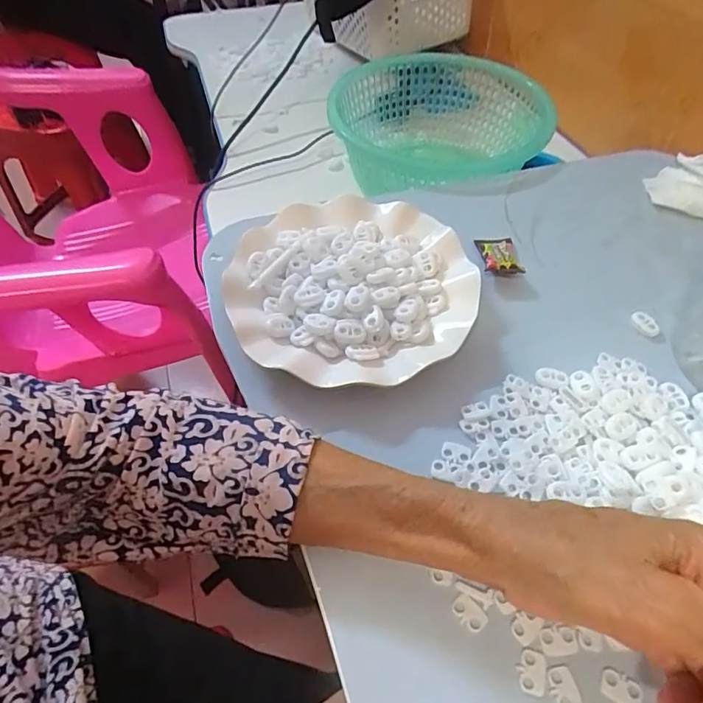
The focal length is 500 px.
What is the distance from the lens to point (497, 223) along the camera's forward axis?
0.441 m

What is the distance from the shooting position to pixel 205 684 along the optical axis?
1.286ft

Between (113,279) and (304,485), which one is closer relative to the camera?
(304,485)

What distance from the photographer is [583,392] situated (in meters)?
0.333

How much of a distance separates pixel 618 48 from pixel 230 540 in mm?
917

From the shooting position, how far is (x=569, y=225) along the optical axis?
441 millimetres

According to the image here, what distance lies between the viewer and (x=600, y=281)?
0.406m

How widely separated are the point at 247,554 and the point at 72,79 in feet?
3.118

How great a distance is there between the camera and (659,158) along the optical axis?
511 mm

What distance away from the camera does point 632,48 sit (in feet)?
2.575

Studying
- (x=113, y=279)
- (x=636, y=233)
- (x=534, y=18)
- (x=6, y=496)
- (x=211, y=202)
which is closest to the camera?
(x=6, y=496)

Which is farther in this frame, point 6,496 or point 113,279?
point 113,279

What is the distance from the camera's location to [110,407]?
271 millimetres

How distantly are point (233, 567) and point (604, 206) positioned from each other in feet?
2.872

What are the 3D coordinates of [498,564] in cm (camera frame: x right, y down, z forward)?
(6.3, 9.1, 21.2)

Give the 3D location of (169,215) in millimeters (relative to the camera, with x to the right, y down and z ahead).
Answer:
(-392, -292, 1070)

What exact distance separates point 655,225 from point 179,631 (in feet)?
1.794

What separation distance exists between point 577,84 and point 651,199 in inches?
18.64

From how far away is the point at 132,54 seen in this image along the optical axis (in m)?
1.765

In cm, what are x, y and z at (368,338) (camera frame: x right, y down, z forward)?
(1.2, -0.9, 34.4)

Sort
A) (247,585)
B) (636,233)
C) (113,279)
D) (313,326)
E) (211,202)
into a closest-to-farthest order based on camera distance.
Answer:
(313,326) → (636,233) → (113,279) → (211,202) → (247,585)

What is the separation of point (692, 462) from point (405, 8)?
0.725 meters

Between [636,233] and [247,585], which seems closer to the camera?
[636,233]
